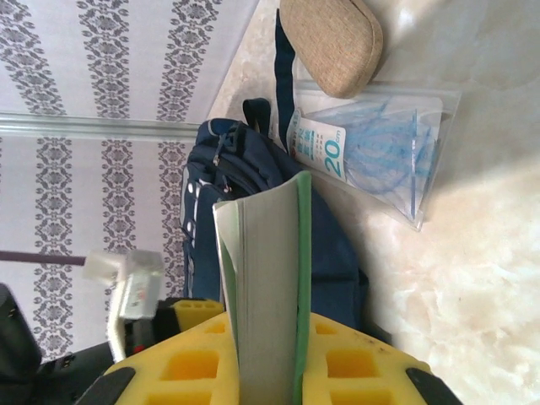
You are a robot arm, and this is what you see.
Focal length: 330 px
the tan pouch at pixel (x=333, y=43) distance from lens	0.243m
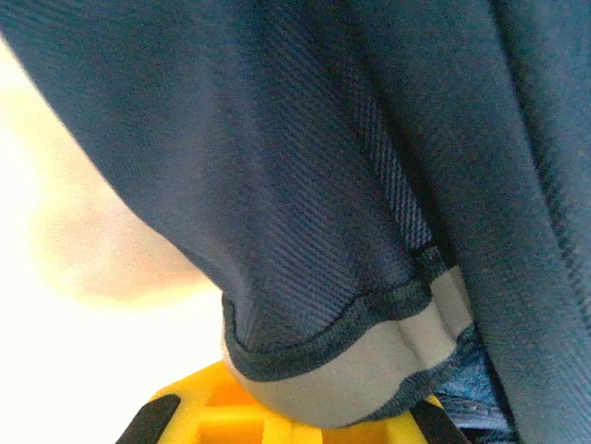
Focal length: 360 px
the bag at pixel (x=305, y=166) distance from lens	0.051m
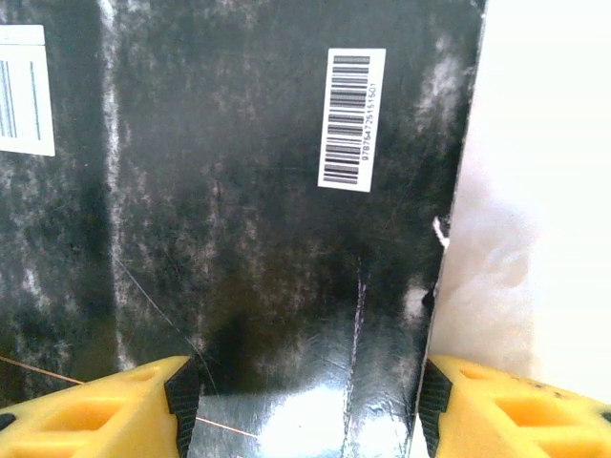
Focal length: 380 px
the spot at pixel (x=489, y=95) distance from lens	0.075m
